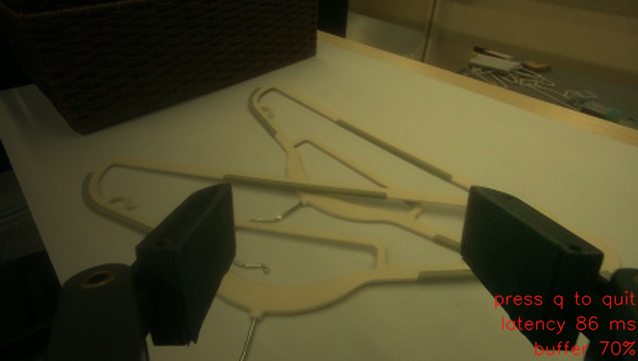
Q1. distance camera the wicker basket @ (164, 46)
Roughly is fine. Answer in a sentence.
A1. The z-distance from the camera to the wicker basket @ (164, 46) is 386 mm.

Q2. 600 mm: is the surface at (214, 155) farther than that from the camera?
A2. no

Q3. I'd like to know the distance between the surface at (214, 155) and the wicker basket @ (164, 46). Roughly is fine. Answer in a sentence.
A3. A straight line from the surface at (214, 155) to the wicker basket @ (164, 46) would be 158 mm long.

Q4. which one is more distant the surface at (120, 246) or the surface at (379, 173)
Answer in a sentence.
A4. Of the surface at (120, 246) and the surface at (379, 173), the one with the larger depth is the surface at (379, 173).

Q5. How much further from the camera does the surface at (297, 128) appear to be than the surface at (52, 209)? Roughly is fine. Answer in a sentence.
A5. The additional distance from the camera to the surface at (297, 128), beyond the surface at (52, 209), is 102 mm.

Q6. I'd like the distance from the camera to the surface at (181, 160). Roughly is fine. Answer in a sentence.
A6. Judging by eye, the surface at (181, 160) is 338 mm from the camera.

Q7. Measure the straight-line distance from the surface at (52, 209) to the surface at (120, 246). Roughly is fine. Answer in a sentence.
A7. The distance of the surface at (52, 209) from the surface at (120, 246) is about 88 mm.

